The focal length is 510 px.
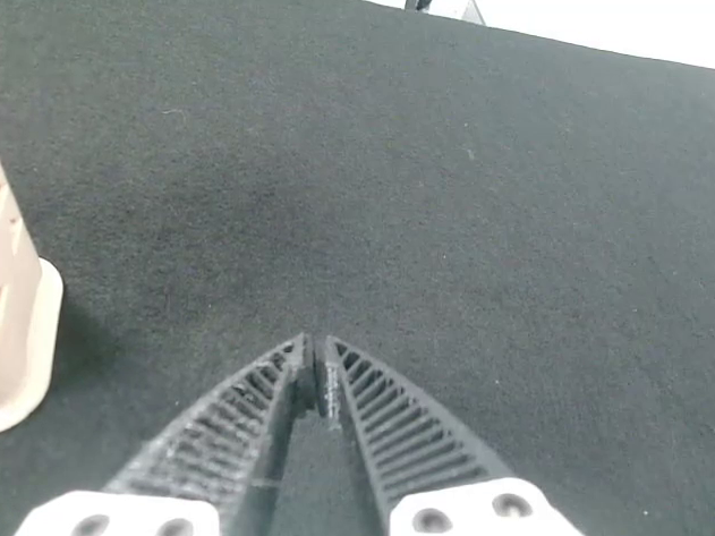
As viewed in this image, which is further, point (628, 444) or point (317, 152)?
point (317, 152)

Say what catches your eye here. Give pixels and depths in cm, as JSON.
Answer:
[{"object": "basket", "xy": [16, 337], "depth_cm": 18.5}]

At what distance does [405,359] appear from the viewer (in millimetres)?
236

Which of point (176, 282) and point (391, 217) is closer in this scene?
point (176, 282)

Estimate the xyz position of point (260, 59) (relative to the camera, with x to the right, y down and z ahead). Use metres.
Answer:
(-0.064, -0.137, 0.336)

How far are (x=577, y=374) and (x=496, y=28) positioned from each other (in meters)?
0.31

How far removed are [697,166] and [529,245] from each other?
0.595 feet

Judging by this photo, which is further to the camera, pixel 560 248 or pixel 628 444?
pixel 560 248

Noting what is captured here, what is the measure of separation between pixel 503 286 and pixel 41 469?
0.22 m

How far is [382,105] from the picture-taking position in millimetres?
338

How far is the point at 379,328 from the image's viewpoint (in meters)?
0.24

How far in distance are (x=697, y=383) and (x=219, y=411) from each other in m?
0.26

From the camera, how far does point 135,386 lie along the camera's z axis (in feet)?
0.67

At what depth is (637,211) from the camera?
331 mm

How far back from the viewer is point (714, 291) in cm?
30.3

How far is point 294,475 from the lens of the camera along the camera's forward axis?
199 mm

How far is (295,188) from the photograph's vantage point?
280mm

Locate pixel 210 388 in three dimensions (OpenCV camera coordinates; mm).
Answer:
(-59, 48, 208)
